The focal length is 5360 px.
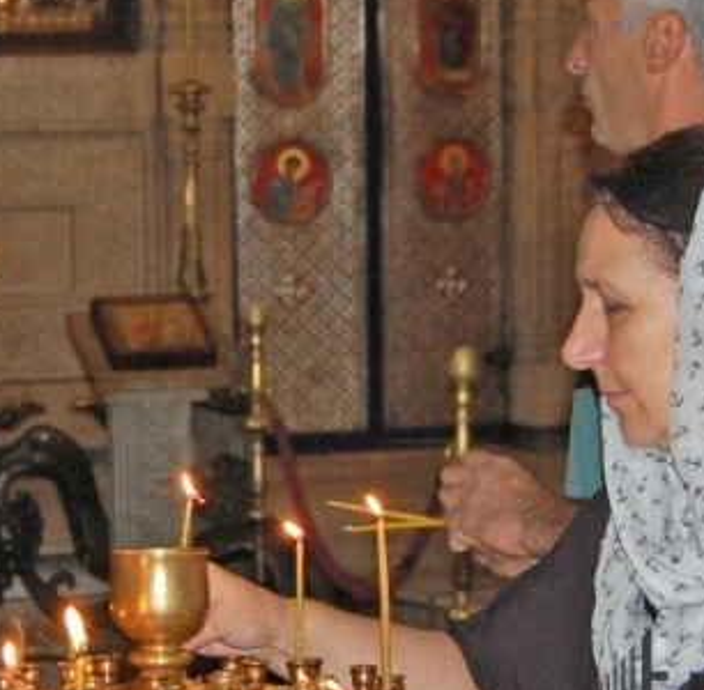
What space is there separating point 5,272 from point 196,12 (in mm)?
1372

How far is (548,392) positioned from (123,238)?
2059mm

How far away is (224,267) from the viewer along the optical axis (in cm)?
2303

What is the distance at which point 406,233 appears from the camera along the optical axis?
2390 centimetres

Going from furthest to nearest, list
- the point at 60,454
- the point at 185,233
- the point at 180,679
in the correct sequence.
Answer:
the point at 185,233
the point at 60,454
the point at 180,679

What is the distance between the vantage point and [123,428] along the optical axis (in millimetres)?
17057

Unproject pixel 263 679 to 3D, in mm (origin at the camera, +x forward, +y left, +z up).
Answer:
(4753, 78, -297)

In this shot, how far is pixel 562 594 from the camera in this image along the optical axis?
5.21 meters

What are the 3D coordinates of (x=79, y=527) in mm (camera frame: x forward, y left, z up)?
(16134, 819, -550)

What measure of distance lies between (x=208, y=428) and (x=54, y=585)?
8.76ft

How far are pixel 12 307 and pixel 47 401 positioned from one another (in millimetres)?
448

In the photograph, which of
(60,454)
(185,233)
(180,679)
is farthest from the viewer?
(185,233)

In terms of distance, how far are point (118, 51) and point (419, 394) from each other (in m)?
2.18

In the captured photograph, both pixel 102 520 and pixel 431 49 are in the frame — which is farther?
pixel 431 49

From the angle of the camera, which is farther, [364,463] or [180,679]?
[364,463]

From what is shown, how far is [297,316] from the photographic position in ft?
77.5

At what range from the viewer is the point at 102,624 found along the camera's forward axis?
15.8 m

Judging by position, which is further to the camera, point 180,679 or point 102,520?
point 102,520

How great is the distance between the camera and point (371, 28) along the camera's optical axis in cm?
2375

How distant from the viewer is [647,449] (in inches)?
187

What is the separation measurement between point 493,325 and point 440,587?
6935 mm

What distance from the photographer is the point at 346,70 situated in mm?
23685

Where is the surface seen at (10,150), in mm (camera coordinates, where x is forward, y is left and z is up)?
(22782, 1450, 825)
